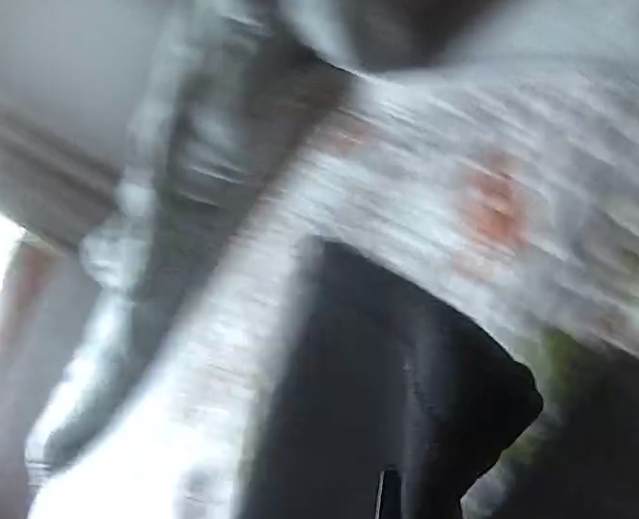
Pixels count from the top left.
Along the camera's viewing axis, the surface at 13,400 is 221.9 cm out.
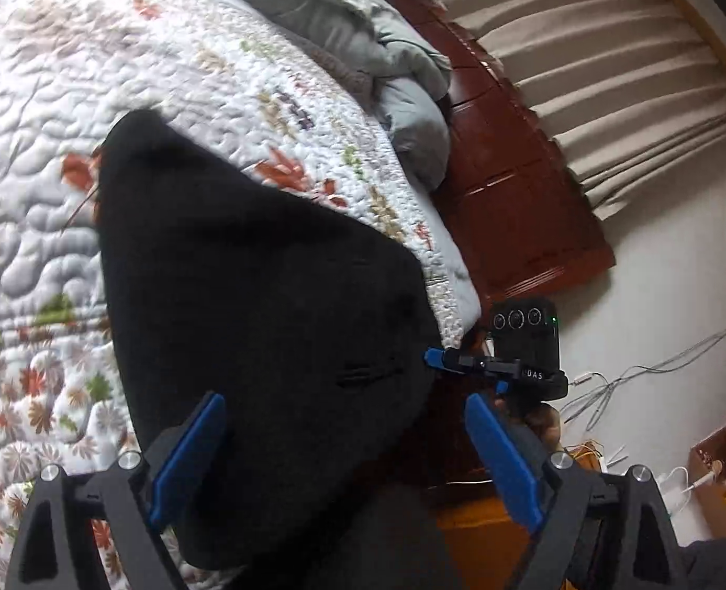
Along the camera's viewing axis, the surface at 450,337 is 60.2 cm out.
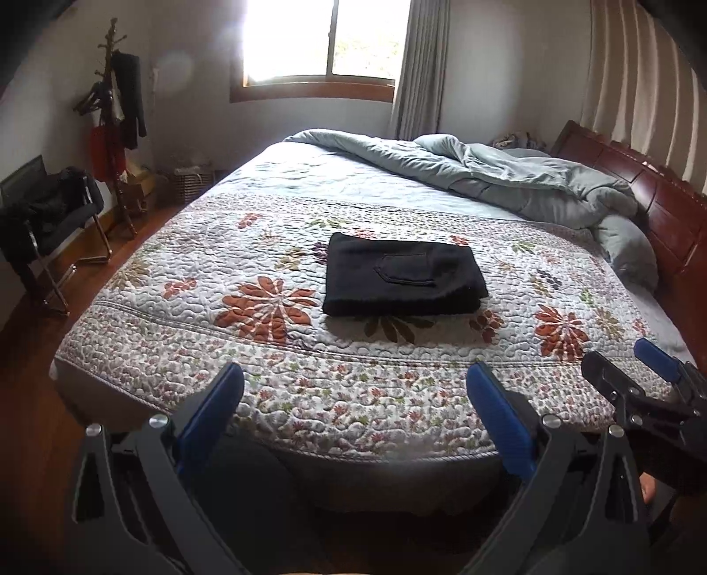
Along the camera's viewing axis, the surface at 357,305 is 45.0 cm out.
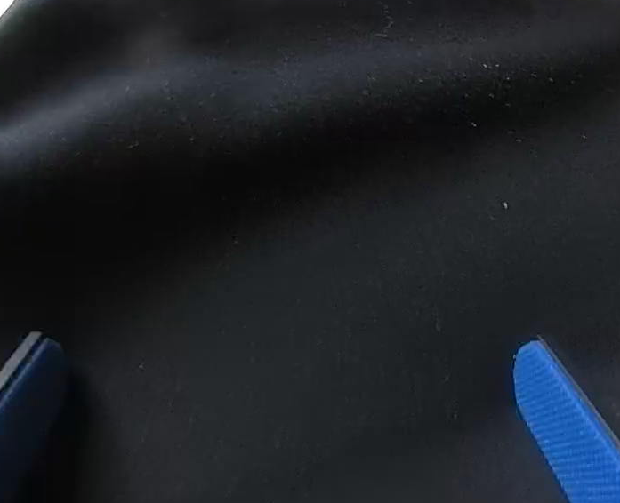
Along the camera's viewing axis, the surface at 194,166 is 12.9 cm out.
